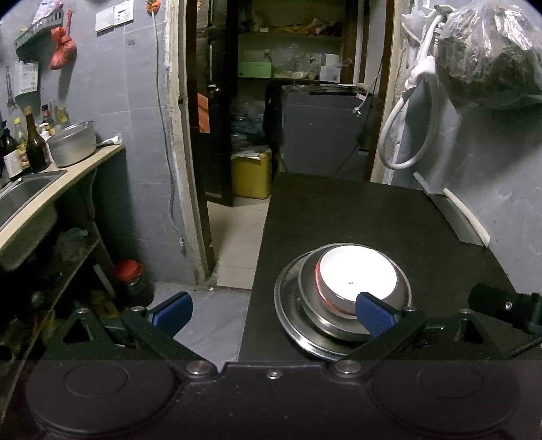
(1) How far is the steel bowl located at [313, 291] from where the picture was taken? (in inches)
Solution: 9.9 inches.
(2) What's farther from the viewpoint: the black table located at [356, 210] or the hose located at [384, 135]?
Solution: The hose.
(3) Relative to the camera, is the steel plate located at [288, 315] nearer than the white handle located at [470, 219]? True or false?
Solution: True.
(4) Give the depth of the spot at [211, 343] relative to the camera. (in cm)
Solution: 100.4 centimeters.
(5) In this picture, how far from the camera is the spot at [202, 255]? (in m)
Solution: 1.159 meters.
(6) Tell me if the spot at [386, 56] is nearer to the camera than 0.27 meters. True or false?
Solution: False.
